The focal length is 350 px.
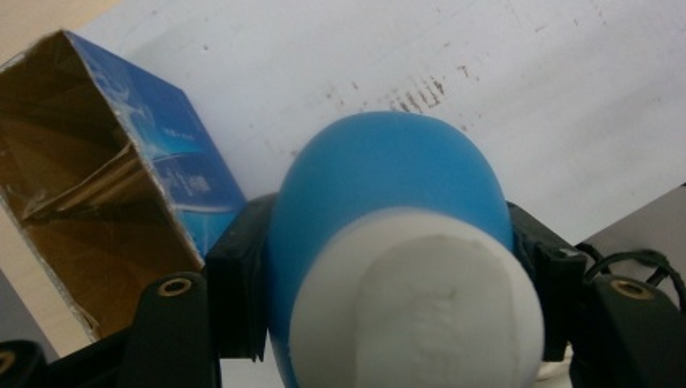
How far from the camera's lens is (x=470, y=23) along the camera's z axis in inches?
15.45

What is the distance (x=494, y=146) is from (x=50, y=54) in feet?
1.355

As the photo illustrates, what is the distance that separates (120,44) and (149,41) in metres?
0.034

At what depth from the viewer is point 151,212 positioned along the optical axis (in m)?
0.380

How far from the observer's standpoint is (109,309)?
0.271 metres

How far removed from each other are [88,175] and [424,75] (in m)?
0.358

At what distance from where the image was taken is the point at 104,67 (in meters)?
0.254

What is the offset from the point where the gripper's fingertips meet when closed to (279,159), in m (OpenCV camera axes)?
(-0.083, -0.048, 0.289)

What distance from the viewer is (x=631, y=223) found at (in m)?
1.067

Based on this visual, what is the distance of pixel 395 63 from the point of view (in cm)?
39.6

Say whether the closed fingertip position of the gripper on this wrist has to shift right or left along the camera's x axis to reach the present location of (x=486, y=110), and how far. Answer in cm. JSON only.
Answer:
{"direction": "right", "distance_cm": 15.3}

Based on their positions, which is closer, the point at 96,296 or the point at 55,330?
the point at 96,296

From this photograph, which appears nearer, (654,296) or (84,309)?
(654,296)

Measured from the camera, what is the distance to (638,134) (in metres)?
0.399

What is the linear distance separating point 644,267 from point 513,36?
1.045 meters

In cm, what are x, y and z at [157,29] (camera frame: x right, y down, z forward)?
(-21.0, -18.7, 39.5)

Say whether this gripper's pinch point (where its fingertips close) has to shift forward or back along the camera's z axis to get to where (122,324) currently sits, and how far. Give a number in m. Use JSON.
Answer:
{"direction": "forward", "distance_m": 0.160}

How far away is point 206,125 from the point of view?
40.0 centimetres

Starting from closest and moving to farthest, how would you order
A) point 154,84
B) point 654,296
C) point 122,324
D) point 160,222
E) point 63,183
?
point 654,296
point 122,324
point 63,183
point 154,84
point 160,222

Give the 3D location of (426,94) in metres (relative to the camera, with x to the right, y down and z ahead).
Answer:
(0.094, -0.113, 0.398)

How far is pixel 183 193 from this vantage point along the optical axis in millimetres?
264

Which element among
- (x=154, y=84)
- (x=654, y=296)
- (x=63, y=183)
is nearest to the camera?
(x=654, y=296)

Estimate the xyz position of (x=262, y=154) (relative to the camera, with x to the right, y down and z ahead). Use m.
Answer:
(-0.092, -0.046, 0.402)

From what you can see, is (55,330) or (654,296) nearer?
(654,296)

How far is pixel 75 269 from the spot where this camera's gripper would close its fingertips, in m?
0.264

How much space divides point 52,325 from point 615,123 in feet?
2.365

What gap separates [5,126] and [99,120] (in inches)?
3.82
